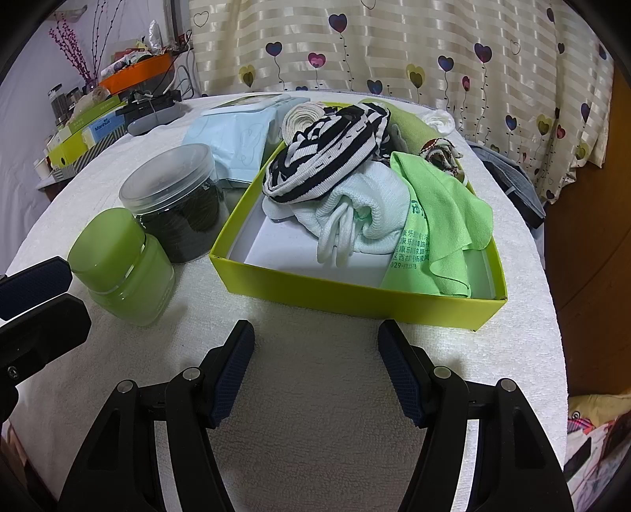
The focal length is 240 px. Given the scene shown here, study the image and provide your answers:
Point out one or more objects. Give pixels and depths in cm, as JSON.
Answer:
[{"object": "pale blue wipes pack", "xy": [233, 134], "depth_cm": 16.3}, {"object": "green cloth", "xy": [438, 220], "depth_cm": 12.1}, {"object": "pale blue-white cloth", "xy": [355, 212], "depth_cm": 12.2}, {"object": "yellow-green box", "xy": [355, 295], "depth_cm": 11.2}, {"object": "green jar", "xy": [118, 264], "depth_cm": 9.1}, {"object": "black-and-white striped roll", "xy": [327, 157], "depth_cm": 10.3}]

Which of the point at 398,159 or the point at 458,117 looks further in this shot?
the point at 458,117

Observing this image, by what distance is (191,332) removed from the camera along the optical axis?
0.403 feet

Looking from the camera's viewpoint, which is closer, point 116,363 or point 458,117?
point 116,363

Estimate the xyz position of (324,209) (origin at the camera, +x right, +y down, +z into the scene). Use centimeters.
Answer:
(0.6, -2.8, 12.3)

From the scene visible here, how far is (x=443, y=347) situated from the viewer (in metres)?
0.113

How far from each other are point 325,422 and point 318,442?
0.034 feet

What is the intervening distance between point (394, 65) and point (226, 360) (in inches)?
29.11

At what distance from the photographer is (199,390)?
0.067 meters

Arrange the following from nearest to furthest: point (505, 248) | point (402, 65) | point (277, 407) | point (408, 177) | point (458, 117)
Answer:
point (277, 407) → point (408, 177) → point (505, 248) → point (402, 65) → point (458, 117)

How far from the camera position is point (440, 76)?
0.447 meters

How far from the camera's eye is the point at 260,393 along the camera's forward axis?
0.104 metres

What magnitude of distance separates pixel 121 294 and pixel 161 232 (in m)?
0.046

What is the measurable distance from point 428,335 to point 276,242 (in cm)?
11.0

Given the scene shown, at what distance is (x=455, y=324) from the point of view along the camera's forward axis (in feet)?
0.377

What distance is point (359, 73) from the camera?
0.506m

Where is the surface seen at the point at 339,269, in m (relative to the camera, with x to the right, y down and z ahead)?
(0.015, 0.003, 0.143)

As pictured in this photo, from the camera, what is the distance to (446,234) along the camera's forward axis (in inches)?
4.60
